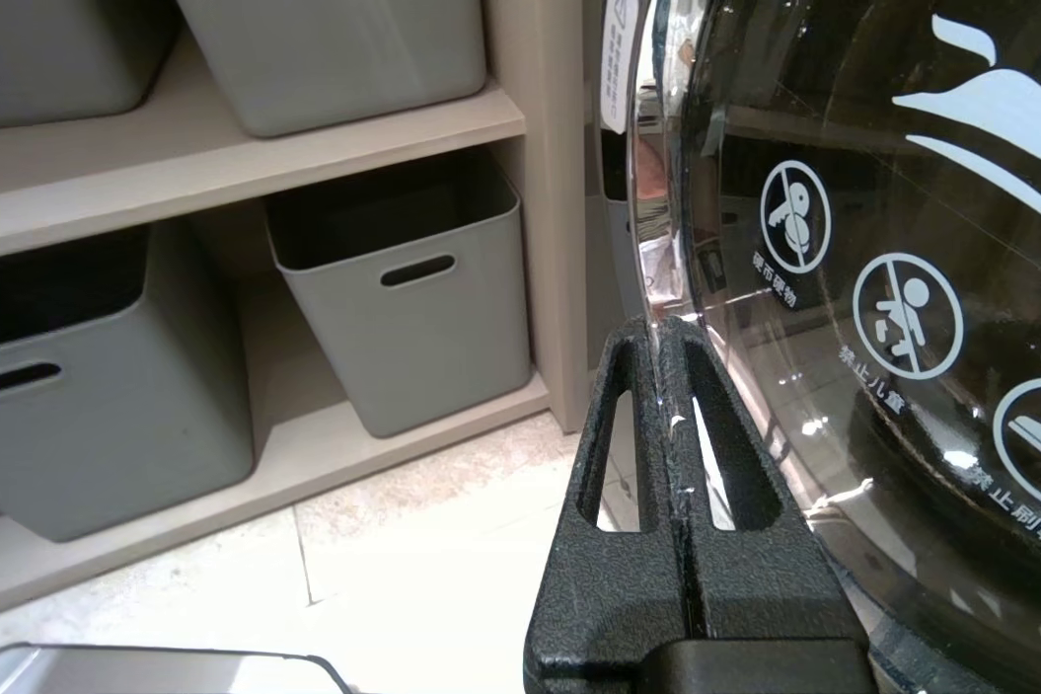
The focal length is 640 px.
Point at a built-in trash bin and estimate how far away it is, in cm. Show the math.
Location: (414, 351)
Opposite edges: (308, 320), (522, 270)
Span in pixels = √((522 - 308)² + (320 - 270)²) = 220 px
Real span ≈ 23.3 cm
Depth = focal length · real span / span in pixels = 640 · 23.3 / 220 = 67.8 cm
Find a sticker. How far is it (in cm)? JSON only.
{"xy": [897, 334], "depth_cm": 25.4}
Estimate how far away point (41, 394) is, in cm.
58.7
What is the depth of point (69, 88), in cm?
57.1
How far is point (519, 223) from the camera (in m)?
0.707
